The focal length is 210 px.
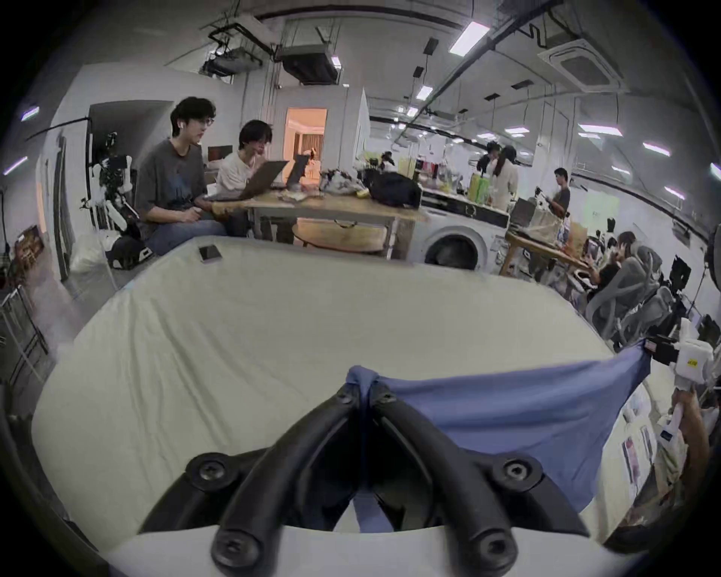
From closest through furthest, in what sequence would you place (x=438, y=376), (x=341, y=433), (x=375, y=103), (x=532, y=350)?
1. (x=341, y=433)
2. (x=438, y=376)
3. (x=532, y=350)
4. (x=375, y=103)

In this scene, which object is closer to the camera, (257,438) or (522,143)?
(257,438)

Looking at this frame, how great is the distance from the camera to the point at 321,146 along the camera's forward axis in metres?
4.898

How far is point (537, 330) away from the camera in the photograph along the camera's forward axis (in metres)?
0.574

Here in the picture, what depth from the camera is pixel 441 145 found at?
20.335 feet

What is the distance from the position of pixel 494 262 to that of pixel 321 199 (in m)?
1.101

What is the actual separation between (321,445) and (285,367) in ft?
1.126

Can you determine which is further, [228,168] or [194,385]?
[228,168]

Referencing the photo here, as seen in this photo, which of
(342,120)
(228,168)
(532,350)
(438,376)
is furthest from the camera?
(342,120)

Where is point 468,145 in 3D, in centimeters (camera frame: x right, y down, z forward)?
(395.0, -526.4, 606.2)

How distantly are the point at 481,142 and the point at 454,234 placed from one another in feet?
27.138

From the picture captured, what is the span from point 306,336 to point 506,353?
1.676ft

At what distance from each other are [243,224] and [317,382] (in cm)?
108.8

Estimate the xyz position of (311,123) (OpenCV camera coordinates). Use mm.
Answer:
(-1352, -4502, 4588)

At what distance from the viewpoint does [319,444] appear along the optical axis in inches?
2.45

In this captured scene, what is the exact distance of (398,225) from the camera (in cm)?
120.0

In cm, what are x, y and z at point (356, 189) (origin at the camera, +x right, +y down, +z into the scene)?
(-2.3, -52.6, 105.0)

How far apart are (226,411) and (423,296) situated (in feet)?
1.958

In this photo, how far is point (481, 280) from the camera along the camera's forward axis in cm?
84.1

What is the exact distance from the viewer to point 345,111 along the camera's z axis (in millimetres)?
4277

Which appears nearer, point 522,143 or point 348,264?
point 348,264

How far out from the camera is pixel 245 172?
110.5 centimetres

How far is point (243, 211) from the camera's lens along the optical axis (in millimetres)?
1074
